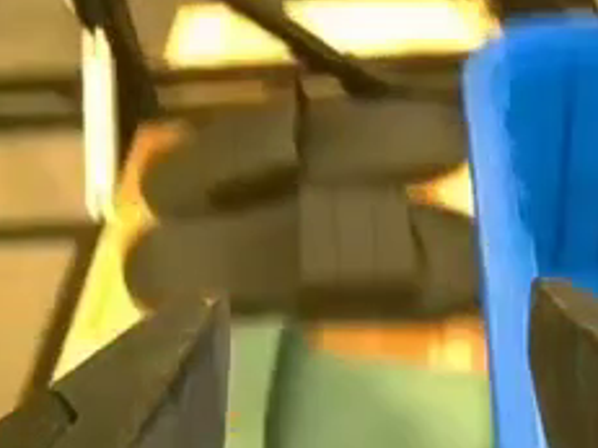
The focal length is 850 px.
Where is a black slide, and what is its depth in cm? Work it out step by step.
Location: (350, 252)
Edges: (301, 190), (301, 317)
Apparent size = 317 − 190 = 127 px
Actual size ≈ 9.0 cm
Distance = focal length × actual size ÷ apparent size = 850 × 9.0 ÷ 127 = 60.2 cm
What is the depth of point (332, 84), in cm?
77.0
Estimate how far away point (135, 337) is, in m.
0.087
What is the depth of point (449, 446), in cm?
49.0
